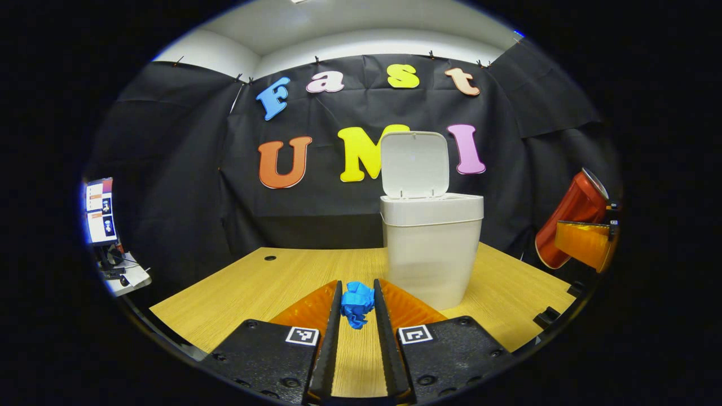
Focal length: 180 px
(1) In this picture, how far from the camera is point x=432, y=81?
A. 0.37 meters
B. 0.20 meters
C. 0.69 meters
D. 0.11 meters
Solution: C
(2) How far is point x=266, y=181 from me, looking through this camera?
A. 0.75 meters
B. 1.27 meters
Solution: A
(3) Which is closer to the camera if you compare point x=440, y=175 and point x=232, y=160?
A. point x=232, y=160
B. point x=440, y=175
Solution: B
